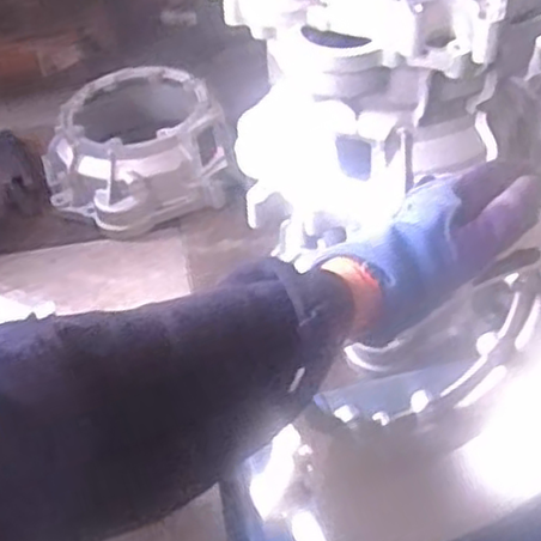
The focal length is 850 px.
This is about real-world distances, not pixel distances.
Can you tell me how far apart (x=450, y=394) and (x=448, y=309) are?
348 millimetres

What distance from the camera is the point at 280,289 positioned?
1.447ft

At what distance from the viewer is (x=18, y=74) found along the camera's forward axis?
253.9 centimetres

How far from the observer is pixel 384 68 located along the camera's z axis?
81.5 centimetres

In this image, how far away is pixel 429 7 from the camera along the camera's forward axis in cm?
78.2

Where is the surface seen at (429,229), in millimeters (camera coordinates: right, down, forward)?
(94, -24, 501)

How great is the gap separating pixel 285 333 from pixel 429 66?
18.16 inches

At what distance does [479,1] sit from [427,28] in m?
0.05

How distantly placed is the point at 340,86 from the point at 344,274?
0.41 m

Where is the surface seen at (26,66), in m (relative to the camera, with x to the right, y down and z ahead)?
(-0.707, -0.594, 2.526)

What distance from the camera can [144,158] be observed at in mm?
1346

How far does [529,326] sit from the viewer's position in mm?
766

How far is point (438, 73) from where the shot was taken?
81.4 cm

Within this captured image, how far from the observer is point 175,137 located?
53.42 inches

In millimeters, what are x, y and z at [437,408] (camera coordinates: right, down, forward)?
(157, 130, 789)

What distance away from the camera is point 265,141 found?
1.04 meters
